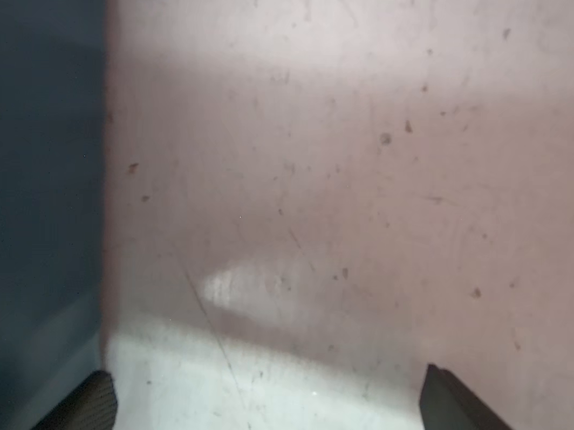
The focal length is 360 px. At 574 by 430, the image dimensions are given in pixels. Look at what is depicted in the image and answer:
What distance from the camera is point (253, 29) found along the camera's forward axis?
91 millimetres

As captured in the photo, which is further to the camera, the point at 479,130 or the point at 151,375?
the point at 151,375

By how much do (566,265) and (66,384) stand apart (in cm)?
13.5

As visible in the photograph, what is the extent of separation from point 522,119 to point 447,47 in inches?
0.92

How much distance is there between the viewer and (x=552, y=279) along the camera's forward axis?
91 millimetres

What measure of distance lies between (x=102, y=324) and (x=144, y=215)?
4.0cm

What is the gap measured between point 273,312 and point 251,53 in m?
0.068

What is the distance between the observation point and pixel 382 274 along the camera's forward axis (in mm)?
99

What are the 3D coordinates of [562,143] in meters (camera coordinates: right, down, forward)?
(0.063, -0.016, 0.084)

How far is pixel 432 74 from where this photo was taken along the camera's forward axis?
0.280ft

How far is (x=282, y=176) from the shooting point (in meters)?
0.098

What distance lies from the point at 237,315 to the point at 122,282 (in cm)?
3.9

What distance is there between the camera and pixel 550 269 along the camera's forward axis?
0.091 meters

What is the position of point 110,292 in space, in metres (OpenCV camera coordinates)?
(-0.057, 0.023, 0.118)

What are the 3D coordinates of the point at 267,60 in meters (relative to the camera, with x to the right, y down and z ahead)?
(-0.005, -0.038, 0.092)

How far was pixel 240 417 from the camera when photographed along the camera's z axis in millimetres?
119

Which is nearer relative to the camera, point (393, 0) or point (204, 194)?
point (393, 0)

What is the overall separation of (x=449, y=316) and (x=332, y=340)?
0.032m

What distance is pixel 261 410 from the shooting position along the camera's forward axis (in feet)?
0.384

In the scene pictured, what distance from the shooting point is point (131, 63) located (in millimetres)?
99

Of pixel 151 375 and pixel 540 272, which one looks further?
pixel 151 375
